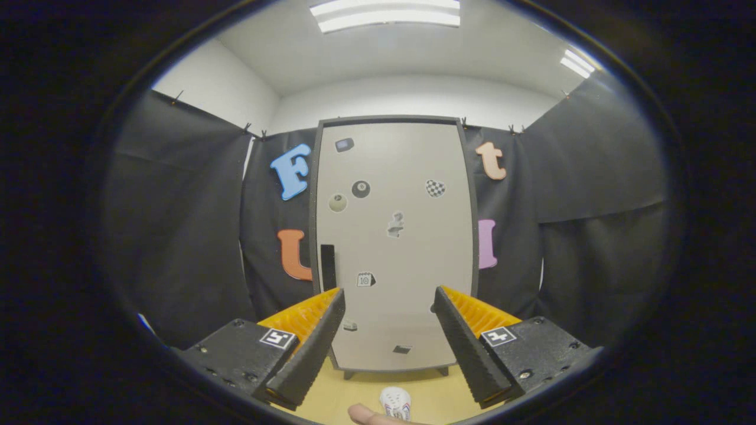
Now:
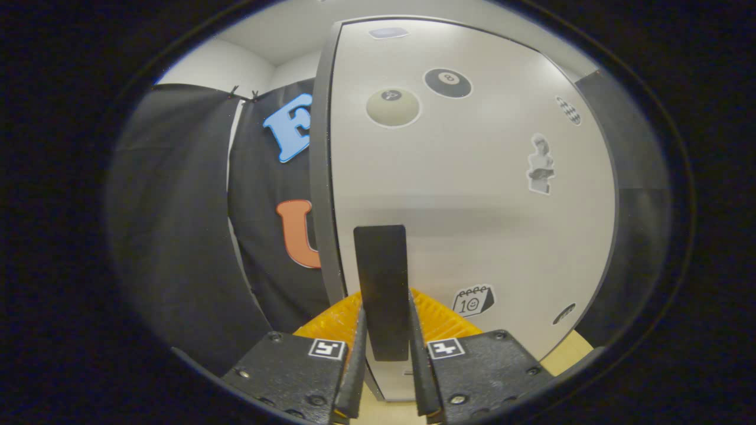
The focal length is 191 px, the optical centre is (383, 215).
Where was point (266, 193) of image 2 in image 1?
[269, 222]
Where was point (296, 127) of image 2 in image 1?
[296, 173]
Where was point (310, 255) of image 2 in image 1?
[300, 270]
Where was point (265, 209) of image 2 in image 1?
[268, 233]
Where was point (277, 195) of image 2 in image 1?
[278, 224]
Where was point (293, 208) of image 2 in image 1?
[290, 235]
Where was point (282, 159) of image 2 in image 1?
[284, 197]
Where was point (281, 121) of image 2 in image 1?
[284, 165]
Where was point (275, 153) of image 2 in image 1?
[279, 191]
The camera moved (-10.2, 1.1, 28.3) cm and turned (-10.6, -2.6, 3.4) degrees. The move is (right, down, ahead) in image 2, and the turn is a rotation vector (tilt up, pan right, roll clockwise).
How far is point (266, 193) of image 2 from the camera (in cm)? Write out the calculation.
Match in image 1: (269, 222)
Lens distortion: too large to triangulate
Depth by eye: about 78.3 cm
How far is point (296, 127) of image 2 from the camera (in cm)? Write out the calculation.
Match in image 1: (296, 173)
Lens distortion: too large to triangulate
Depth by eye: about 77.1 cm
